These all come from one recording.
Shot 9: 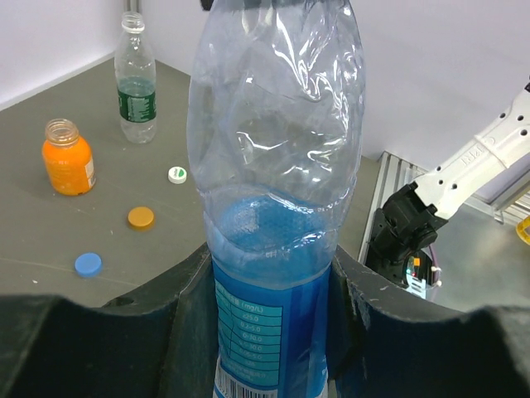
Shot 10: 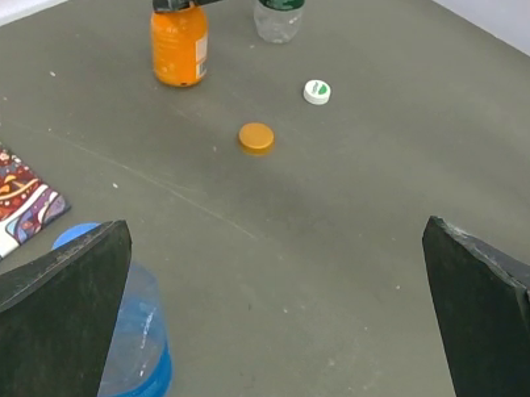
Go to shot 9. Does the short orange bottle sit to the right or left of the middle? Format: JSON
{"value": "left"}
